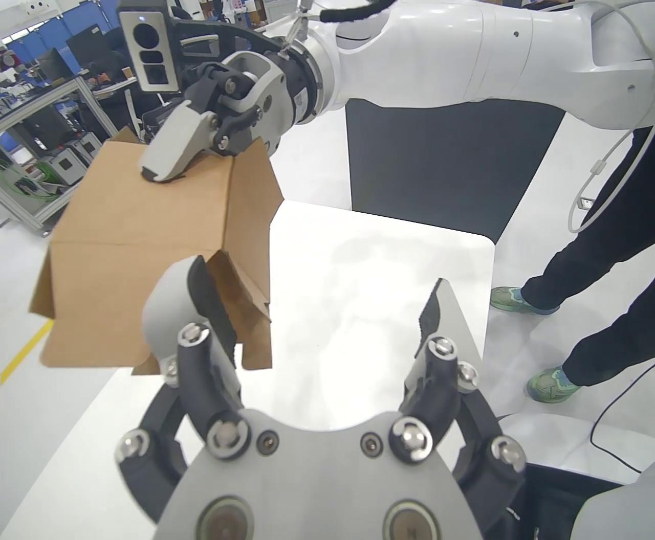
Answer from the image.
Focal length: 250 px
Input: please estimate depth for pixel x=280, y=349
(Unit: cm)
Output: About 44.1 cm from the camera.
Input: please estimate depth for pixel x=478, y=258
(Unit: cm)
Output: About 47.8 cm from the camera.
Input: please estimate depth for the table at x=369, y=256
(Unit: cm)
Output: About 52.7 cm from the camera.
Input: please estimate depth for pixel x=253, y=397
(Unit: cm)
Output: About 39.8 cm from the camera.
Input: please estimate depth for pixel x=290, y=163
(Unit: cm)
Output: About 220.6 cm from the camera.
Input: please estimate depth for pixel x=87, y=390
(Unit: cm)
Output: About 118.3 cm from the camera.
